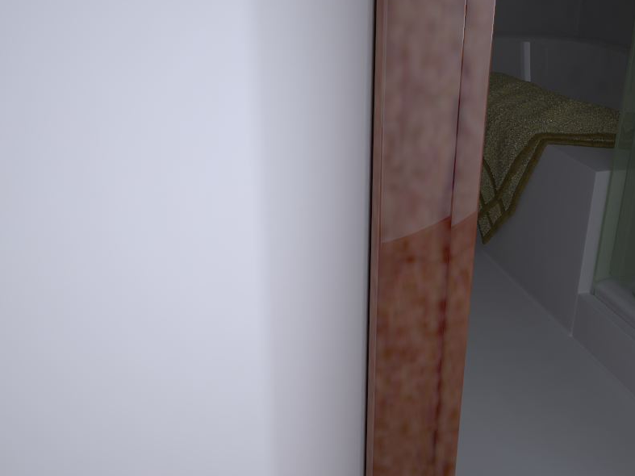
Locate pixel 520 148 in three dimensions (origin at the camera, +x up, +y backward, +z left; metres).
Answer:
(0.24, -1.94, -0.55)

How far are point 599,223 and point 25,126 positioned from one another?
1530 mm

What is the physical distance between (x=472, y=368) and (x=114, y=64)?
1420 millimetres

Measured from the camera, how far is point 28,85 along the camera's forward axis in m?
0.48

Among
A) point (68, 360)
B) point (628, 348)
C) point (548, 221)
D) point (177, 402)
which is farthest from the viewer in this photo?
point (548, 221)

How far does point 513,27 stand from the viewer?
3.36 meters

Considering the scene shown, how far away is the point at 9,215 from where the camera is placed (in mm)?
509

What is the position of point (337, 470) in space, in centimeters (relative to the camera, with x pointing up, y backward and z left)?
(-22, -68, -2)

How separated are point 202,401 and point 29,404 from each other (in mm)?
137

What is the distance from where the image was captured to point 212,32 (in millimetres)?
490

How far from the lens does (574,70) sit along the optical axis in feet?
10.2

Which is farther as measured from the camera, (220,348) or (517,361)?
(517,361)

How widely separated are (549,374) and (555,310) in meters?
0.26

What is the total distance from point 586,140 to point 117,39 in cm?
161

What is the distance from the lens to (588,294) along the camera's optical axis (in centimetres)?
180

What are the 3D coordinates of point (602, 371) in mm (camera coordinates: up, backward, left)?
(-320, -1718, -683)

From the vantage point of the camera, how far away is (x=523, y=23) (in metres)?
3.36

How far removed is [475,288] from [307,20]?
169 centimetres

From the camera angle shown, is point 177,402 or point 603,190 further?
point 603,190

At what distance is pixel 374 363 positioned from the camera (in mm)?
575

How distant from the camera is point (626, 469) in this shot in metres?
1.42

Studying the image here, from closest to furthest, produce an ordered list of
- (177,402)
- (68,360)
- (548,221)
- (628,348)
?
(68,360) < (177,402) < (628,348) < (548,221)
